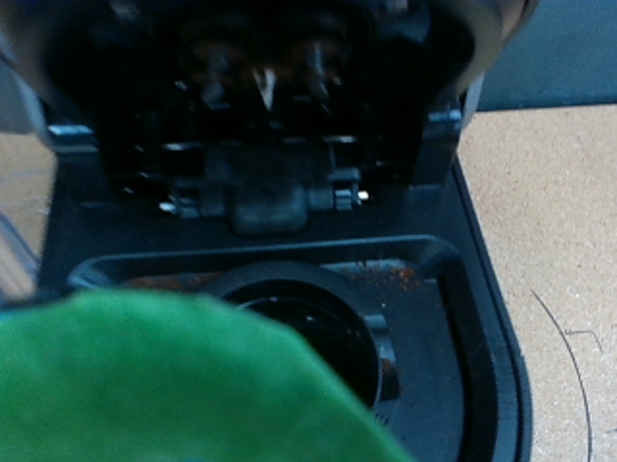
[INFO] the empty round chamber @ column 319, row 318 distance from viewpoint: 16.0 cm
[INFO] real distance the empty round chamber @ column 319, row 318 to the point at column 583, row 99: 53.5 cm
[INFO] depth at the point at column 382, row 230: 16.5 cm
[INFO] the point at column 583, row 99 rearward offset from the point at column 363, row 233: 43.4 cm
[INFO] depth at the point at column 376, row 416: 14.2 cm
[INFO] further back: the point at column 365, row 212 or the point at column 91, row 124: the point at column 365, row 212
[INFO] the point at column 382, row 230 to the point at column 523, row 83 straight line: 46.6 cm
